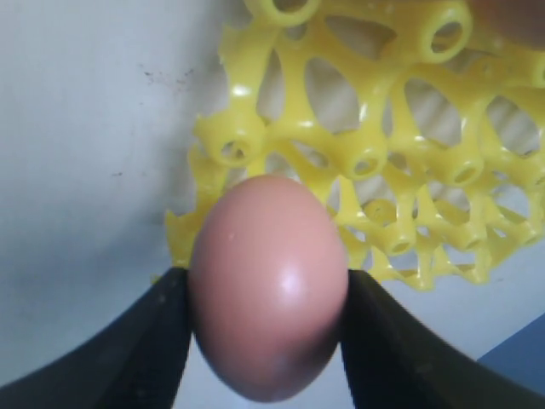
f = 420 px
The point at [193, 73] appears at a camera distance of 0.155 metres.
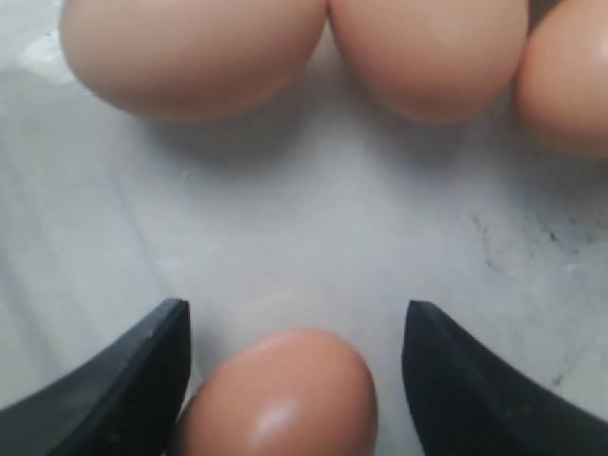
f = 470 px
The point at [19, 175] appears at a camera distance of 0.131 metres.
